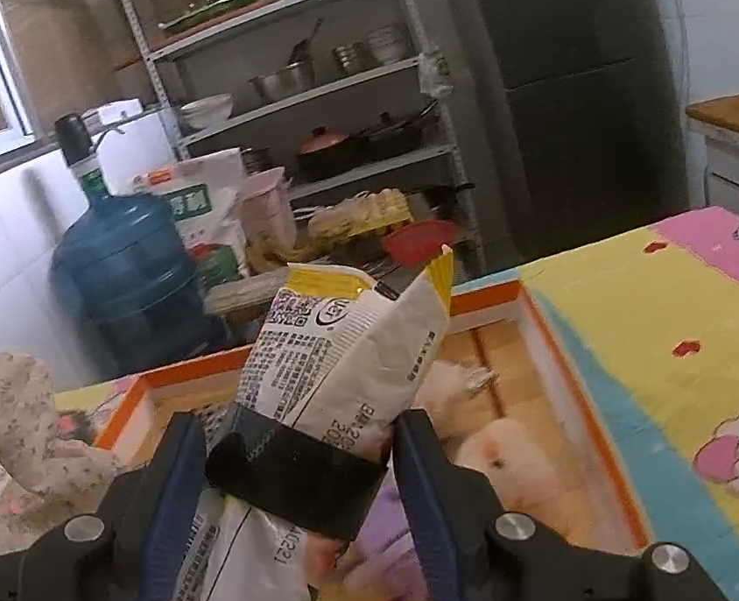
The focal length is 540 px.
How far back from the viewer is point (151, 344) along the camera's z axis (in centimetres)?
106.4

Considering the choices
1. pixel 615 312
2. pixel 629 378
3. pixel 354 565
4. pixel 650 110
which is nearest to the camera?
pixel 354 565

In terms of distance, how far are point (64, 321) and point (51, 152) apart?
422 millimetres

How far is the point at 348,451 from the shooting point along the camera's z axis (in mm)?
110

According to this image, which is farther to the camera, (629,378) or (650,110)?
(650,110)

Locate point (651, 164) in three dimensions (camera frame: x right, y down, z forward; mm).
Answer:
(1109, -509, 1831)

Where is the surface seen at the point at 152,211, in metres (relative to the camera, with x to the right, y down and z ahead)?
(-0.428, -0.177, 0.996)

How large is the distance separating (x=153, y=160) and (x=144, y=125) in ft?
0.44

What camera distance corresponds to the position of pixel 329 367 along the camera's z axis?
0.378 feet

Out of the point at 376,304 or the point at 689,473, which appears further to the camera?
the point at 689,473

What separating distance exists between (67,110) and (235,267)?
0.77 meters

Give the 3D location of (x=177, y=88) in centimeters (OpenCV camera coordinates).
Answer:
(-78.3, -88.7, 200.8)

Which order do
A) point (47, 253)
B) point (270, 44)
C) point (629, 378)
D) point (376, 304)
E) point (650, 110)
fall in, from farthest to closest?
1. point (270, 44)
2. point (650, 110)
3. point (47, 253)
4. point (629, 378)
5. point (376, 304)

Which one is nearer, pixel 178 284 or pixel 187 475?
pixel 187 475

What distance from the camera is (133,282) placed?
3.313 ft

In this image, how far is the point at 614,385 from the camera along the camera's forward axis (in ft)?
0.93

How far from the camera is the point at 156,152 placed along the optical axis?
1705mm

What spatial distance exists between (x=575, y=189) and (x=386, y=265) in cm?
97.4

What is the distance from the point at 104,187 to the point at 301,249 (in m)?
0.60

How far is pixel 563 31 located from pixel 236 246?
1312 millimetres

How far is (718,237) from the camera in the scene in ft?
1.24

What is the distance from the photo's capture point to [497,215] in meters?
2.32

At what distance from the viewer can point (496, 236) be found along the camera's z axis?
7.783ft
